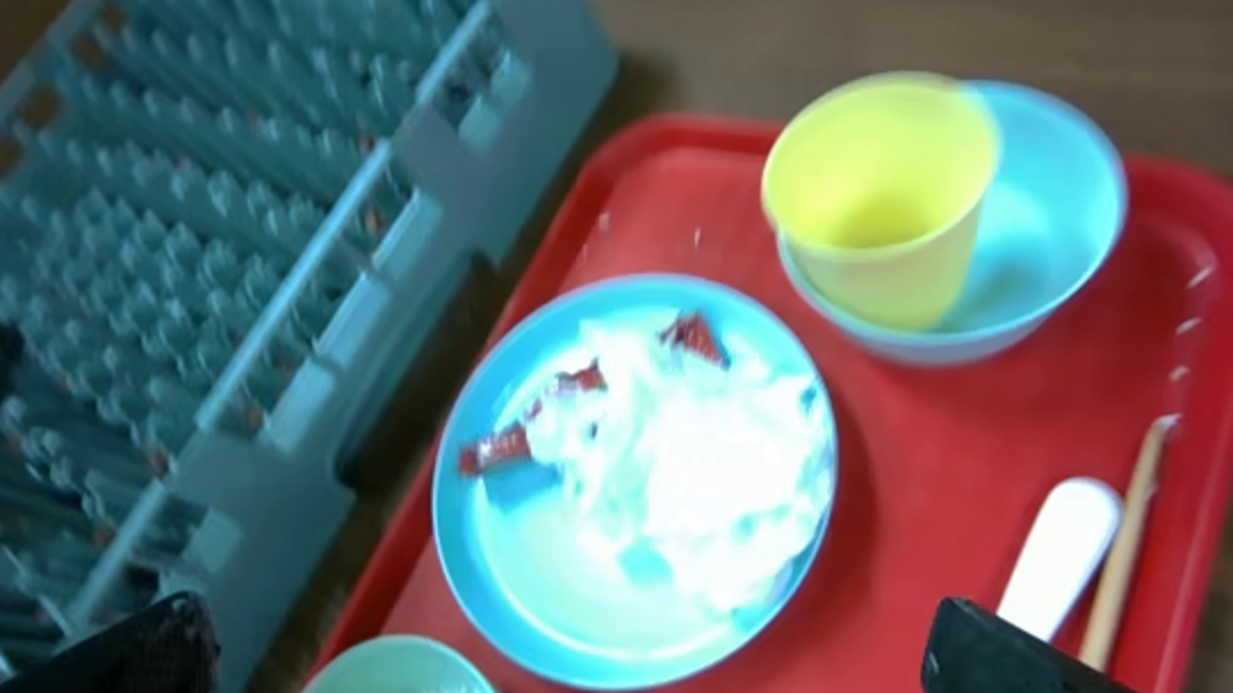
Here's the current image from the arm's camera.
Input: From this photo, how wide is the yellow cup? Answer in cm. Round it. Format: JSON
Output: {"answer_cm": 7}
